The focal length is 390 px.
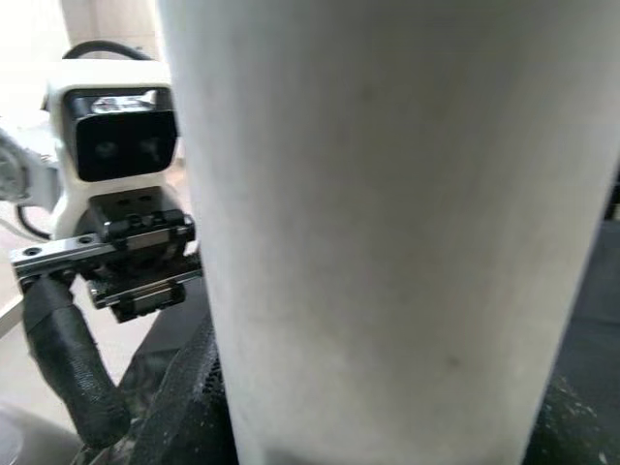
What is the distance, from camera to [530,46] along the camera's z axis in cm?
3.9

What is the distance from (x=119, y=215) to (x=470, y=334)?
164mm

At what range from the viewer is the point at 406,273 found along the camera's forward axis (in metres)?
0.047

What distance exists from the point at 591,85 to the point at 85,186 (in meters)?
0.183

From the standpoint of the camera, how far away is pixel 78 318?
0.162m

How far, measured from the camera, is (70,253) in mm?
169

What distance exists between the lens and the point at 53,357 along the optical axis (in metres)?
0.146

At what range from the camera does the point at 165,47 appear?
5.1cm

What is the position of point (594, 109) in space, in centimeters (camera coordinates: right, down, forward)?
(3.1, -1.3, 4.2)

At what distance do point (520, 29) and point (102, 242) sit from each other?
0.586ft

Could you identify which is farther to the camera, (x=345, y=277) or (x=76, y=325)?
(x=76, y=325)

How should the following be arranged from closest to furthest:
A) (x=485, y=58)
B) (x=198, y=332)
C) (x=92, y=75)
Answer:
(x=485, y=58) → (x=198, y=332) → (x=92, y=75)

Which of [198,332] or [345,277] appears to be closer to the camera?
[345,277]

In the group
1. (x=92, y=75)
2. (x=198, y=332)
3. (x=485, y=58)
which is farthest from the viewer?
(x=92, y=75)

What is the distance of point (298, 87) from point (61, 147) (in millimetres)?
152

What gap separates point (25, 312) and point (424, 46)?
0.173m

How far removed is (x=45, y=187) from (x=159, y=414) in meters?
0.186

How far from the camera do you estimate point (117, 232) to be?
17.2 cm

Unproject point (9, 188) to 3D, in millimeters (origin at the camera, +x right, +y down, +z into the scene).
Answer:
(-161, -21, 209)

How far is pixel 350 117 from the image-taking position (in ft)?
0.138

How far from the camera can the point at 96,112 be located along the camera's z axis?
0.485ft

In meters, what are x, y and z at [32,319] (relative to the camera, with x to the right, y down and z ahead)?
(-0.106, 0.035, 0.150)

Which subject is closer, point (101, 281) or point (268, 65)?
point (268, 65)
